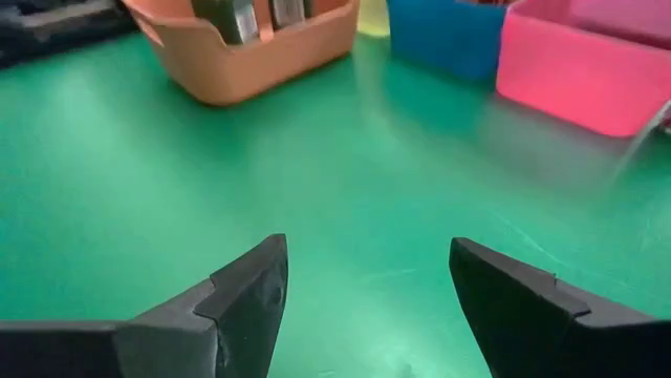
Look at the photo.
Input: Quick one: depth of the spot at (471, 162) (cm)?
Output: I'd estimate 24 centimeters.
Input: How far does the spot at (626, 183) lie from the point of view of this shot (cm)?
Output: About 22 centimeters from the camera.
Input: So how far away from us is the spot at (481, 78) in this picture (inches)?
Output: 12 inches, roughly.
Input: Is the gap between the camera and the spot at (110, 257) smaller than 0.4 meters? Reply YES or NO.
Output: YES
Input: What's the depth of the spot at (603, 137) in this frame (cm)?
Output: Looks like 26 centimeters.
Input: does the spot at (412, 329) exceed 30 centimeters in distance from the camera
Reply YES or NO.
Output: NO
